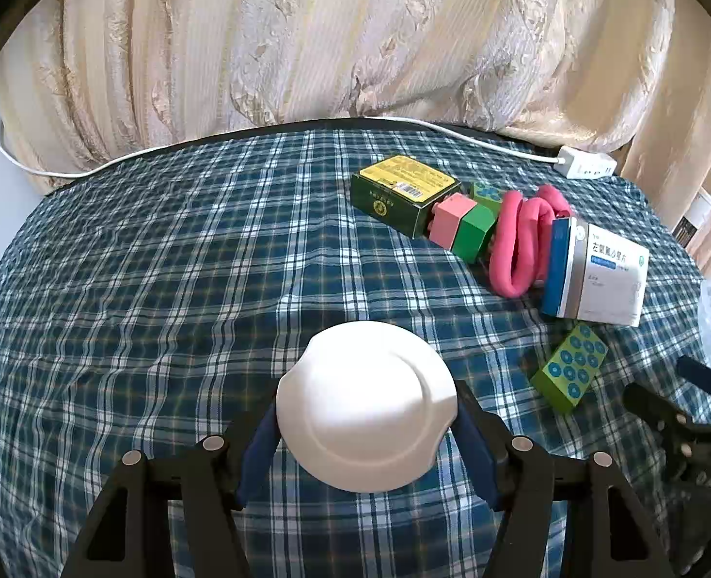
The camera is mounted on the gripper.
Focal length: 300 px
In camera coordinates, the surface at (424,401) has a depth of 97 mm.
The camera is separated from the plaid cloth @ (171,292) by 176 mm.
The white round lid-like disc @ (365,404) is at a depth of 97 mm.
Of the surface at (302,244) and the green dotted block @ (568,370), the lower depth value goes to the green dotted block @ (568,370).
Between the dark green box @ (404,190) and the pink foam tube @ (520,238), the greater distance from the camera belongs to the dark green box.
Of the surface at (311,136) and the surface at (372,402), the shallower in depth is the surface at (372,402).
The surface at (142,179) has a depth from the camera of 290 mm.
